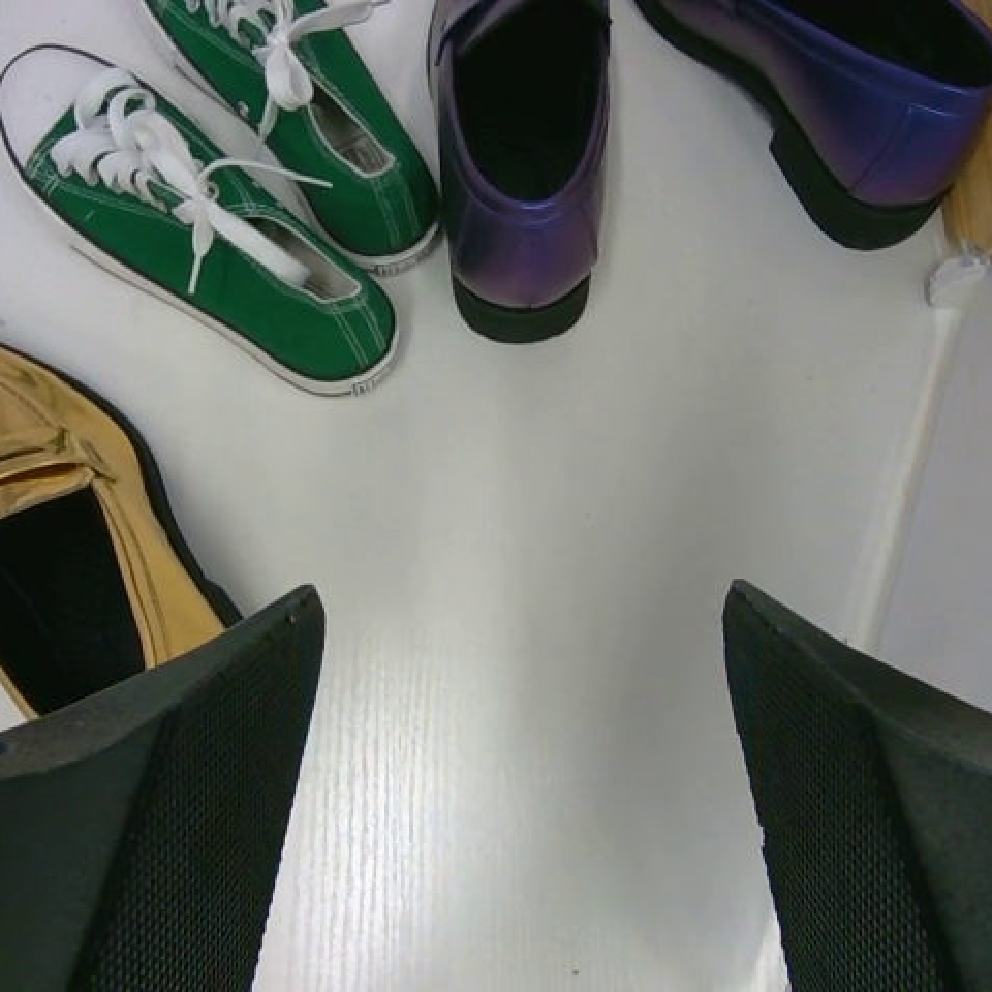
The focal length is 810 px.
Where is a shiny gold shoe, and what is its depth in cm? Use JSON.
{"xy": [25, 486], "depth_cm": 33.2}
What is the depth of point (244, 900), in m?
0.11
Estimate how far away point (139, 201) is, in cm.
39.3
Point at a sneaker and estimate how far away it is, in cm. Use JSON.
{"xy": [168, 211], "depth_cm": 38.0}
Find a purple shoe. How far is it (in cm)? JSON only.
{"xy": [517, 67], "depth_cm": 38.7}
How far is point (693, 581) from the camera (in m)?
0.41
